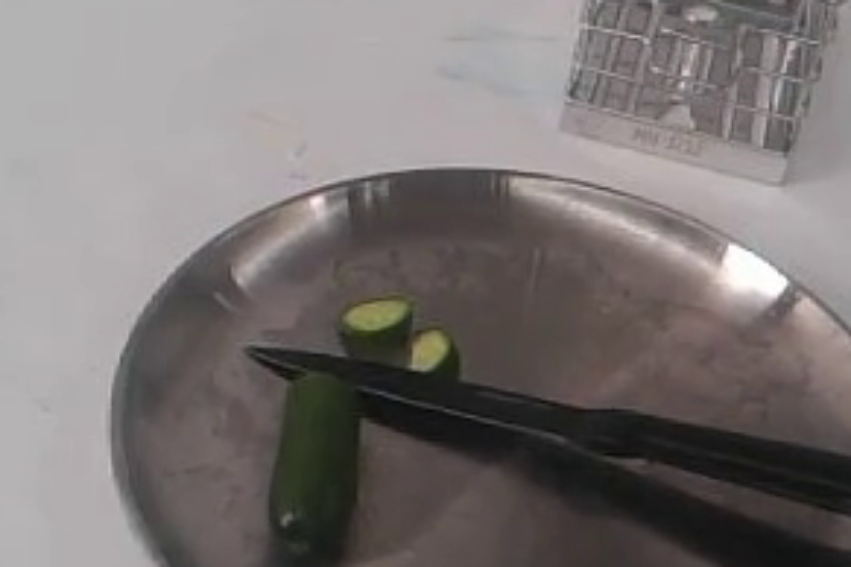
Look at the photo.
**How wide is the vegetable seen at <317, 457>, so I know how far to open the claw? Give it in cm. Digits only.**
2.5

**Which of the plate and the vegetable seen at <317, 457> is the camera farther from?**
plate

